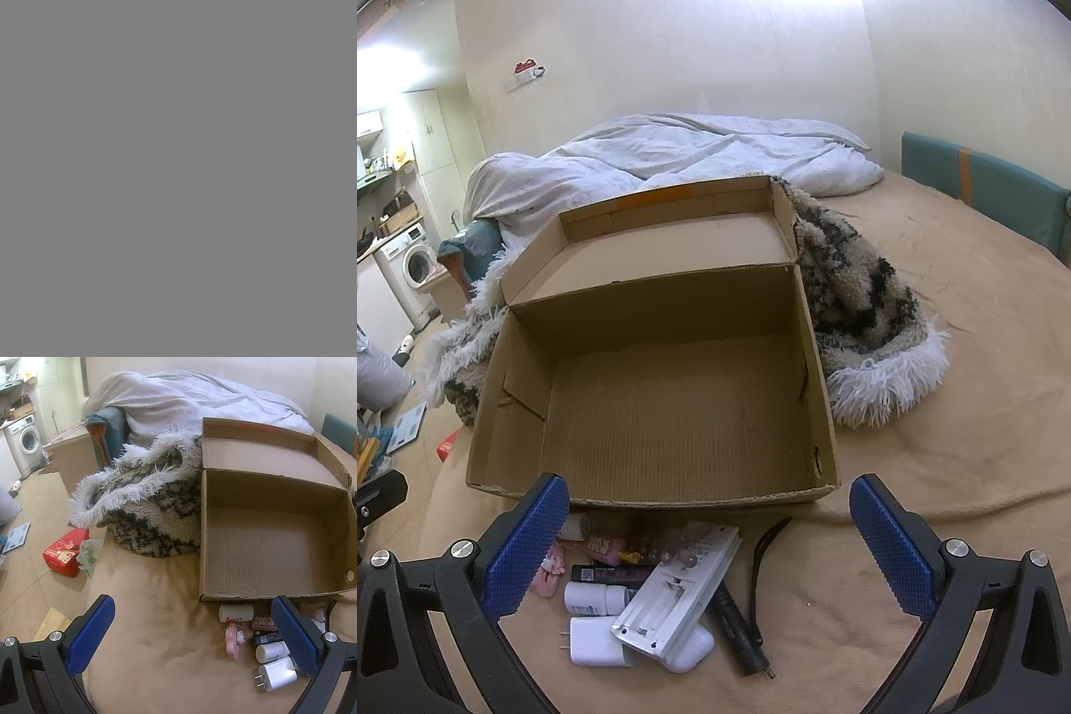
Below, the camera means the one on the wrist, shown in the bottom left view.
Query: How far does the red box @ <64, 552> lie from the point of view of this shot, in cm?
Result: Along the camera's viewing axis, the red box @ <64, 552> is 84.1 centimetres out.
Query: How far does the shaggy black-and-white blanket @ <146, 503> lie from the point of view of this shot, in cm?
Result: Along the camera's viewing axis, the shaggy black-and-white blanket @ <146, 503> is 32.8 centimetres out.
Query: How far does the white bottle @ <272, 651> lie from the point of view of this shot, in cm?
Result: Along the camera's viewing axis, the white bottle @ <272, 651> is 19.3 centimetres out.
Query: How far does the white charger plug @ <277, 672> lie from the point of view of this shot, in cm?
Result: Along the camera's viewing axis, the white charger plug @ <277, 672> is 17.3 centimetres out.
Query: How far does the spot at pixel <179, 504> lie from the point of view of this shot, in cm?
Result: Along the camera's viewing axis, the spot at pixel <179, 504> is 32.7 centimetres out.
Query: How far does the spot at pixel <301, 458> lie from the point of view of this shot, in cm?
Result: Along the camera's viewing axis, the spot at pixel <301, 458> is 32.2 centimetres out.
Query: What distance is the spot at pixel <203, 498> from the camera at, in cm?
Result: The estimated depth of the spot at pixel <203, 498> from the camera is 25.4 centimetres.
